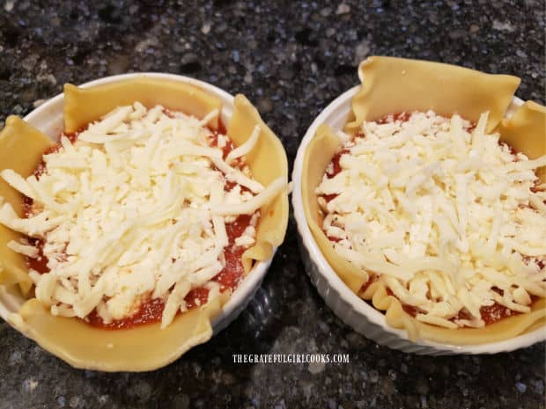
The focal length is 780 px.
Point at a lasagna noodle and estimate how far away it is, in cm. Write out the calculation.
Position in the image: (262, 172)
Edges: (241, 95), (269, 257)
Apparent span = √((269 - 241)² + (257 - 95)²) = 164 px
Real span ≈ 6.4 cm
Distance = focal length · real span / apparent span = 780 · 6.4 / 164 = 30.4 cm
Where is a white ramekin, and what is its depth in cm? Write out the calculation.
Position in the image: (343, 292)
Edges: (298, 149), (430, 353)
Apparent span = √((430 - 298)² + (353 - 149)²) = 243 px
Real span ≈ 9.3 cm
Distance = focal length · real span / apparent span = 780 · 9.3 / 243 = 29.9 cm
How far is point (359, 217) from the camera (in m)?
0.297
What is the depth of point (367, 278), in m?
0.286
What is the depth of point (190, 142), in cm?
30.8
